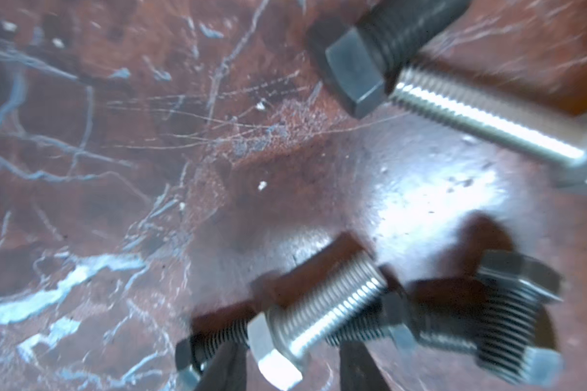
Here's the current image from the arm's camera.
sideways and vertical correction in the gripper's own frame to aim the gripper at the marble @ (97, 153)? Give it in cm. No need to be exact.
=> It's 7 centimeters to the left and 4 centimeters up.
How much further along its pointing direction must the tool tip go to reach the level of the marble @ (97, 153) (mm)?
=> 43 millimeters in the pointing direction.
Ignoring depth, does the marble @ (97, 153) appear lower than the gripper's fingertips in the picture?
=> No.
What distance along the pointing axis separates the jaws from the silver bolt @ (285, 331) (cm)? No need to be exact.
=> 2 centimeters forward.
